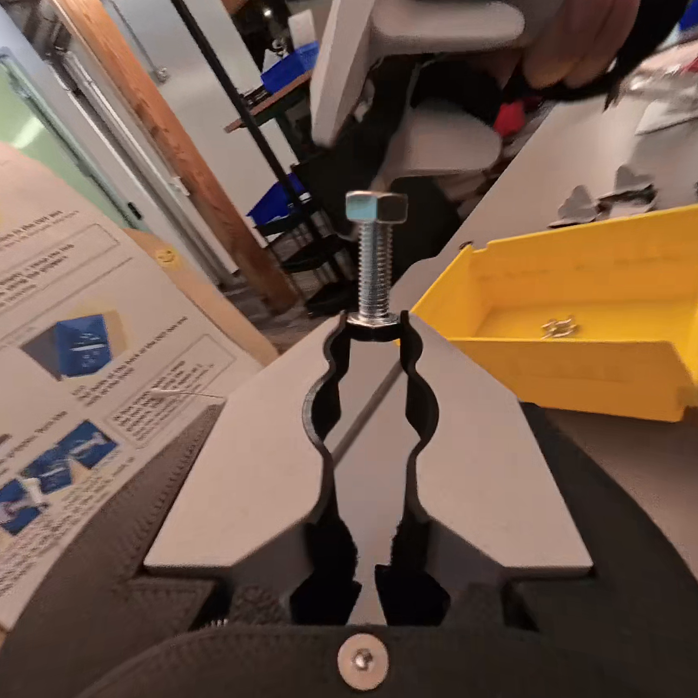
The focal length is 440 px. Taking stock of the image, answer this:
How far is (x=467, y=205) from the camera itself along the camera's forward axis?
3.329 metres

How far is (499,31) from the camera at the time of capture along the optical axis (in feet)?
0.440

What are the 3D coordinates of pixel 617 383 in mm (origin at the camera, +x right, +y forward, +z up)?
(230, 356, -30)

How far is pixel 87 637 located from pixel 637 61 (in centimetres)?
25.1

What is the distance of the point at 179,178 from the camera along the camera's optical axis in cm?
292.7

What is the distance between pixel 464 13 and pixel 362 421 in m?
0.489

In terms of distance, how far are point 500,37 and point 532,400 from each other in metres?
0.370

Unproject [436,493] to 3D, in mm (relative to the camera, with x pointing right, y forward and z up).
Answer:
(15, 73, -25)

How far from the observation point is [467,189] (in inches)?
143.30

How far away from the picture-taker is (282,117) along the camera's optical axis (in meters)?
2.498

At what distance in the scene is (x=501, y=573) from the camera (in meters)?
0.061

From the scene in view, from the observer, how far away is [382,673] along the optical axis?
0.049m

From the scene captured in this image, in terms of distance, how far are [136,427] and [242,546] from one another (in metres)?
0.386

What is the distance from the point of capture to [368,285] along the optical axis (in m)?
0.129

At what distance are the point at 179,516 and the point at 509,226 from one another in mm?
973

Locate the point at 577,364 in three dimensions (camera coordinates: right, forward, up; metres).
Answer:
(0.200, 0.367, -0.014)

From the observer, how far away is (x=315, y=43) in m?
2.223
